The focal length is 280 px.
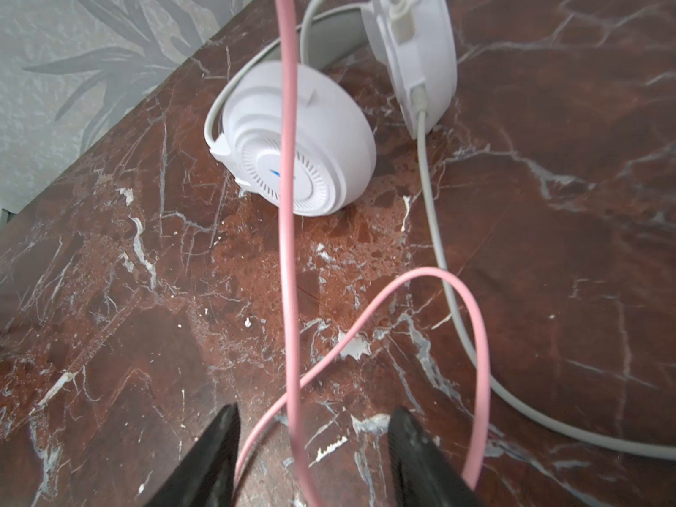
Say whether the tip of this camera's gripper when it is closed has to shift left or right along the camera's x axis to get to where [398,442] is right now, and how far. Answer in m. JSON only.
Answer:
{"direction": "right", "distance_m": 0.028}

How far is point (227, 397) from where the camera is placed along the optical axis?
0.179 meters

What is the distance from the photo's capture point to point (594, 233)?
0.162m

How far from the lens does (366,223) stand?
0.208m

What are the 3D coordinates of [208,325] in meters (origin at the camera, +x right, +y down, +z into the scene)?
(-0.100, 0.052, 0.209)

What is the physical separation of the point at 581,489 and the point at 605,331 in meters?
0.063

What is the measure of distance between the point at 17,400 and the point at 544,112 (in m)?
0.486

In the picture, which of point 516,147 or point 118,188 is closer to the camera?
point 516,147

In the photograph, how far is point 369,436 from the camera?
14.8cm

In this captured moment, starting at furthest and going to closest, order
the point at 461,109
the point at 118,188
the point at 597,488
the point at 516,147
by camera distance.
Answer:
1. the point at 118,188
2. the point at 461,109
3. the point at 516,147
4. the point at 597,488

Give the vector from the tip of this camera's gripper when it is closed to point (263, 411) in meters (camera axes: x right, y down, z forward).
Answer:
(-0.035, 0.038, 0.075)

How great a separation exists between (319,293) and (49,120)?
59.8 centimetres

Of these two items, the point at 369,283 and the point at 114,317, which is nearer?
the point at 369,283

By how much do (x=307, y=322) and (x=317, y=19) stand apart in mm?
259

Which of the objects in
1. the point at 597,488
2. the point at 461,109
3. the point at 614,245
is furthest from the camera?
the point at 461,109

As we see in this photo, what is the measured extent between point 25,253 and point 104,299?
23.4cm

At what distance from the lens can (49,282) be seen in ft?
1.008

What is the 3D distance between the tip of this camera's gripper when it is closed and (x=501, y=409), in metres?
0.097

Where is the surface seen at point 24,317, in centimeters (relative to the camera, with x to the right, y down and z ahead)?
(-36.1, 6.9, 29.3)

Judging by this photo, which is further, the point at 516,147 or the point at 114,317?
the point at 114,317

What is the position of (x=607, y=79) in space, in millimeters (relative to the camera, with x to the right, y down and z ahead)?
(170, -104, 201)

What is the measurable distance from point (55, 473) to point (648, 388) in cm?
35.5

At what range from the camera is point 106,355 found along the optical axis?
0.745ft

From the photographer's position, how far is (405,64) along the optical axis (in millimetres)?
157

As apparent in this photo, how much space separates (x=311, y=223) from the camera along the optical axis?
0.223 metres

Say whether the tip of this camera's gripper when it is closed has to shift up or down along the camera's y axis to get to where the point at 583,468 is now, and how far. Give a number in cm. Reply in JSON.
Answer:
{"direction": "down", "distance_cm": 2.9}

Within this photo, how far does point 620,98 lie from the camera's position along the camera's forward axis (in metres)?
0.192
